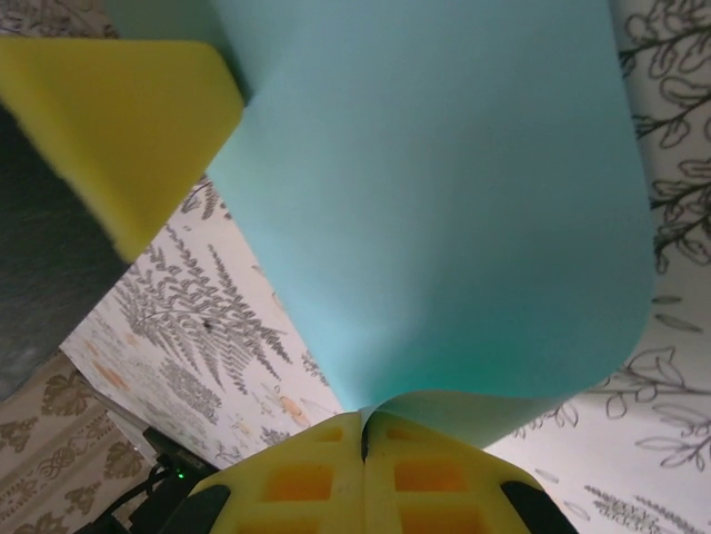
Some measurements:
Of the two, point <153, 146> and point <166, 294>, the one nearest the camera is point <153, 146>.
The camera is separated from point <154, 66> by 7.0 cm.
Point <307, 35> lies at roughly 7.3 cm from the camera.
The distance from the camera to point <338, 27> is 6.9 cm.
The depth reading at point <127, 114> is 6.6 cm.
